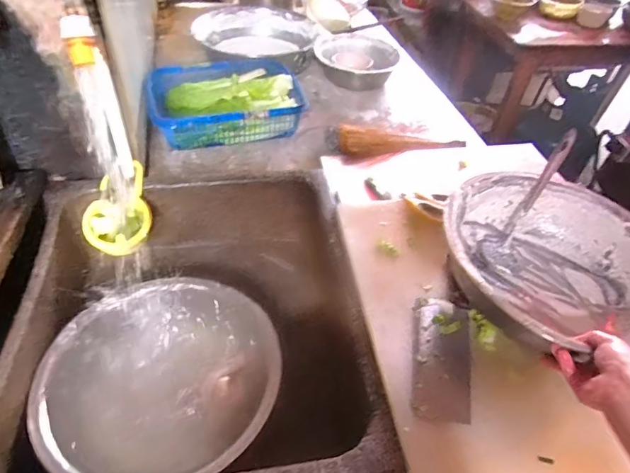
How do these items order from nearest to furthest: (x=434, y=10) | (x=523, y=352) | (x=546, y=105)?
(x=523, y=352) → (x=546, y=105) → (x=434, y=10)

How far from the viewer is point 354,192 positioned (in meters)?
0.855

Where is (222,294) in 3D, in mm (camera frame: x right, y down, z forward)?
(-157, 99, 760)

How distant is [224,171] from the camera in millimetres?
959

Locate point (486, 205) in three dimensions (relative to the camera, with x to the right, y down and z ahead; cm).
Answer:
(29.0, -5.2, 75.7)

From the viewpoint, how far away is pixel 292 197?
90.1cm

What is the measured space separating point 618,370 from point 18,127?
0.922 m

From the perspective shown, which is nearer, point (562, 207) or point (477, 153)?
point (562, 207)

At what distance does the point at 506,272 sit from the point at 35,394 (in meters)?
0.697

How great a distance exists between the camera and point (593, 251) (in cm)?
73.4

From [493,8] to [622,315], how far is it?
4.598 feet

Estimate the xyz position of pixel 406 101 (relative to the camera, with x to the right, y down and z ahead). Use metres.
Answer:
(0.262, -0.385, 1.279)

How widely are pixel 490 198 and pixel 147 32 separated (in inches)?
46.71

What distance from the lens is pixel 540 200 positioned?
76.7 centimetres

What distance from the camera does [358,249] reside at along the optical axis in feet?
2.410

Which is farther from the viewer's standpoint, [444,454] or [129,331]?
[129,331]

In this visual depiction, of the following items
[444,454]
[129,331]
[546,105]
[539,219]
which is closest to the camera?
[444,454]

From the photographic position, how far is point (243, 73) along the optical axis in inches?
44.48

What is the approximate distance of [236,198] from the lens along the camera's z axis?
2.971ft

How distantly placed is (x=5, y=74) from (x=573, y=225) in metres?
0.946

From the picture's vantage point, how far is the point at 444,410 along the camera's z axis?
54.2 cm

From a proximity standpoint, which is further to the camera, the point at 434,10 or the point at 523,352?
the point at 434,10

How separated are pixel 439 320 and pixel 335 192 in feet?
1.099
